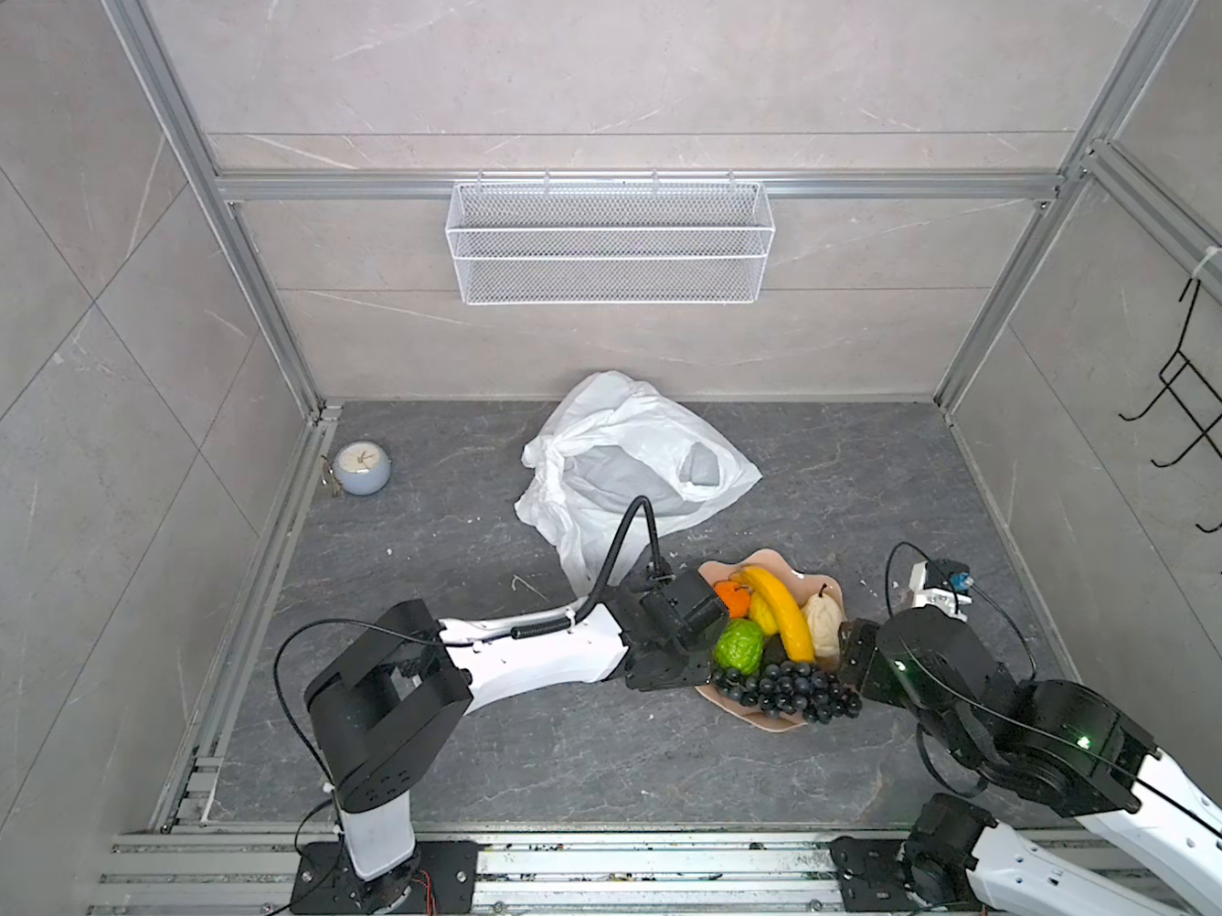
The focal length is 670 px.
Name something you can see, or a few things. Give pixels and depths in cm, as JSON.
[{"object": "dark fake grapes bunch", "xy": [809, 693], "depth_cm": 79.1}, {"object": "white wire mesh basket", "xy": [720, 250], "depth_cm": 89.6}, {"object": "small grey-white round pot", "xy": [361, 467], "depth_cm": 108.1}]
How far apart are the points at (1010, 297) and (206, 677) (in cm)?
135.0
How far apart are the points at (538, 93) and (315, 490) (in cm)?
69.9
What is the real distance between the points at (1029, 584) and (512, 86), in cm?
105.3
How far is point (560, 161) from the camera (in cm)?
92.1
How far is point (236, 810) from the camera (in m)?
0.80
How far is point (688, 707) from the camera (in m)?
0.88
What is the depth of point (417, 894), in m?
0.73
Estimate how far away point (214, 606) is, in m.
0.98
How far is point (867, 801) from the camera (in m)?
0.80
